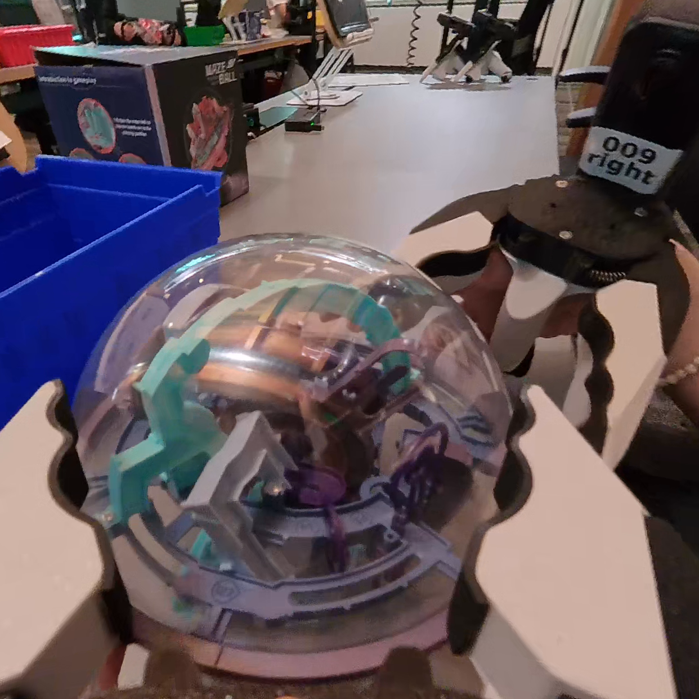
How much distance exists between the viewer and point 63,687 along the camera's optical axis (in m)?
0.051

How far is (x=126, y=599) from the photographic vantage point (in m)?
0.068

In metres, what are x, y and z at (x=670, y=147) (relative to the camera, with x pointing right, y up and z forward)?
(0.136, 0.084, 0.237)

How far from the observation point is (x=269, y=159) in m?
0.863

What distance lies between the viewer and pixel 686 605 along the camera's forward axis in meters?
0.069

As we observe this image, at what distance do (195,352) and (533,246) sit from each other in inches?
7.74

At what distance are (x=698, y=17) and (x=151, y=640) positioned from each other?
27.6 centimetres

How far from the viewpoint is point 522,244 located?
0.844ft

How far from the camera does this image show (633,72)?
222mm

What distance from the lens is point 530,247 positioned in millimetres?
258

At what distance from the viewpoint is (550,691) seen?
0.056 meters

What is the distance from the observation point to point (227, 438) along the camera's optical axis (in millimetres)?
116

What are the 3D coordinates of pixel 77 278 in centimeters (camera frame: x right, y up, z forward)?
(-16.7, 4.1, 26.3)

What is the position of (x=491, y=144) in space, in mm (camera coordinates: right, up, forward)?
(244, 360, 948)
